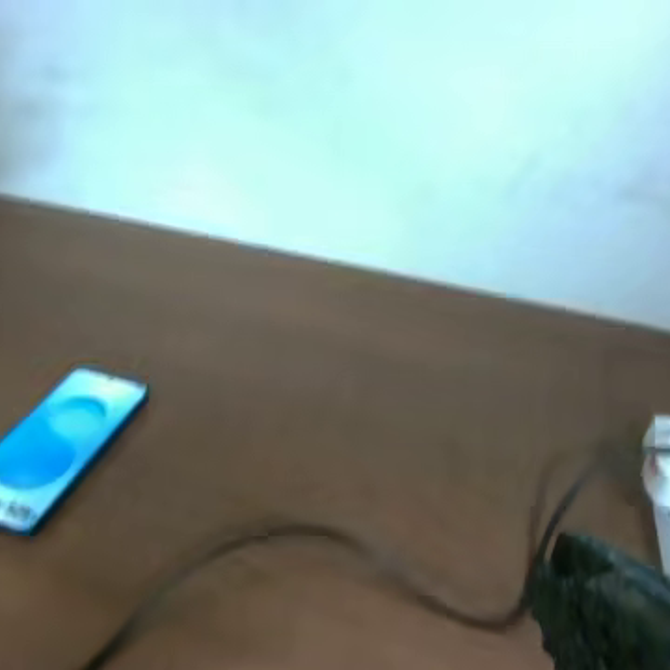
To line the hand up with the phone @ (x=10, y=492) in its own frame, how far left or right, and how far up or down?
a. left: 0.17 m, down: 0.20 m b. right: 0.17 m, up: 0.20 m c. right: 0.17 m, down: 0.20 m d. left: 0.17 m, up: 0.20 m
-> a
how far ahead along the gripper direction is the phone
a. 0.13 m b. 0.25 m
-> b
